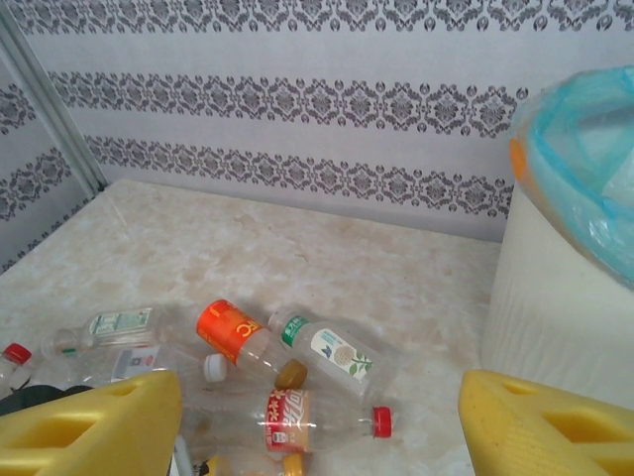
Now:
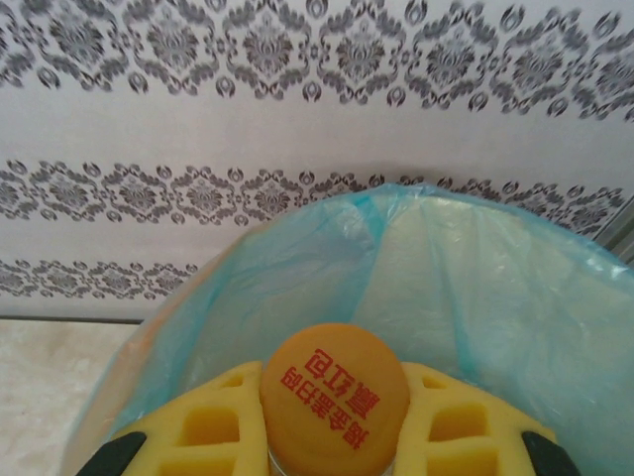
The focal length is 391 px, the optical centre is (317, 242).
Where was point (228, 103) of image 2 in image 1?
[538, 35]
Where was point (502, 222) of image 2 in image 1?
out of view
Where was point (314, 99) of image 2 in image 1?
[604, 29]
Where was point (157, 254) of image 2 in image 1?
[436, 162]
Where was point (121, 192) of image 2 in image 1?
[435, 107]
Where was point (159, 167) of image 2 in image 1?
[470, 87]
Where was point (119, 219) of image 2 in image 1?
[424, 130]
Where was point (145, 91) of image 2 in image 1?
[484, 29]
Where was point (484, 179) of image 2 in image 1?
out of view
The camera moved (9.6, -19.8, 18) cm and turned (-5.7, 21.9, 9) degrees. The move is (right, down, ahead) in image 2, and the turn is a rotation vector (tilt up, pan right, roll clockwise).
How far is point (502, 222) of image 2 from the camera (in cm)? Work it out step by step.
Match in image 1: out of view, so can't triangulate
Estimated depth ≈ 21.7 cm
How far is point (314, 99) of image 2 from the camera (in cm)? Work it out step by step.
Match in image 1: (604, 29)
Lens distortion: small
With the camera's turn undone = (604, 29) rotated by (5.7, -21.9, -9) degrees = (394, -12)
Disparity in y = -12 - 99 = -111 px
Pixels from centre = -12 - 242 = -254 px
Depth = (focal length × move down - pixels from centre × move ahead) / disparity = (391 × (-19.8) - (-254) × 18) / (-111) = (-7741.8 - (-4572)) / (-111) = -3169.8 / (-111) = 28.6 cm
